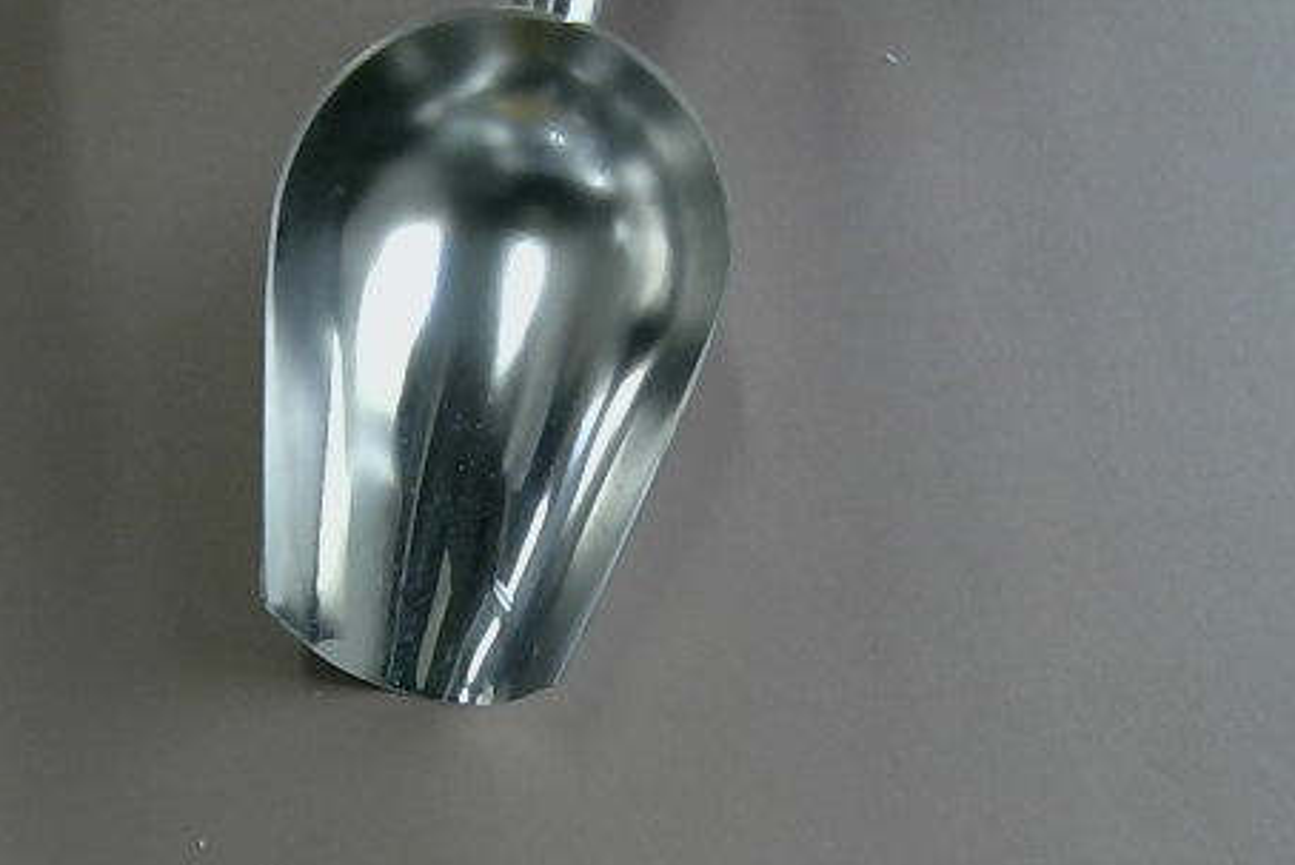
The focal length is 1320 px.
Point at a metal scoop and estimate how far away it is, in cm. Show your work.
Pixel: (483, 426)
Edge pixels: (487, 704), (502, 7)
Span in pixels = sqrt((502 - 487)^2 + (704 - 7)^2) = 697 px
Real span: about 14.6 cm
Distance from the camera = focal length * real span / span in pixels = 1320 * 14.6 / 697 = 27.6 cm
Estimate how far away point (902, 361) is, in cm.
30.8
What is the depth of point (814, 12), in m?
0.32
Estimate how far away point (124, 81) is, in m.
0.32
